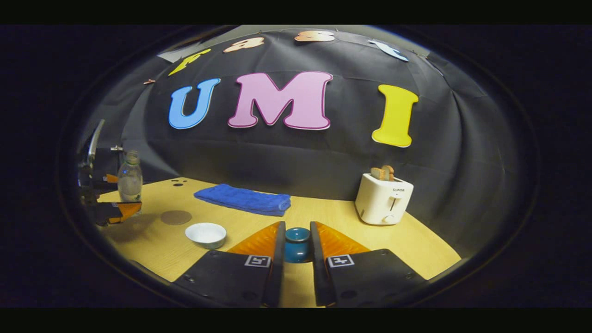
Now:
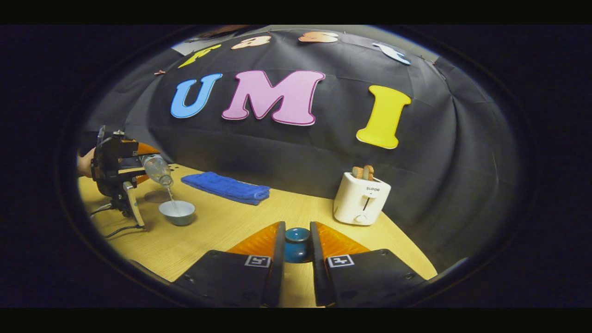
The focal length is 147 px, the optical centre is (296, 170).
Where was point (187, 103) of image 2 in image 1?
[186, 112]
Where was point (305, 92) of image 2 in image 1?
[315, 94]
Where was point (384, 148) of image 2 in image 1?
[399, 147]
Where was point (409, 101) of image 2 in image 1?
[416, 98]
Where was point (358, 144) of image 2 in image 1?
[374, 145]
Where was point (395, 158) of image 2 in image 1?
[409, 156]
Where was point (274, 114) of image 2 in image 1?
[285, 120]
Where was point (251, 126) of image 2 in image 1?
[262, 133]
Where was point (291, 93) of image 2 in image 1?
[300, 96]
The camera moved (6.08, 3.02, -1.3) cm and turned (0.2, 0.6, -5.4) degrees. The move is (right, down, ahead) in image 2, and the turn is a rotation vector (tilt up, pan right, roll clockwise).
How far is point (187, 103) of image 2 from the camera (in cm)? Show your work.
In image 1: (186, 112)
Lens distortion: too large to triangulate
Depth: about 55.0 cm
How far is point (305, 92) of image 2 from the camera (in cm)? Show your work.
In image 1: (315, 94)
Lens distortion: too large to triangulate
Depth: about 49.5 cm
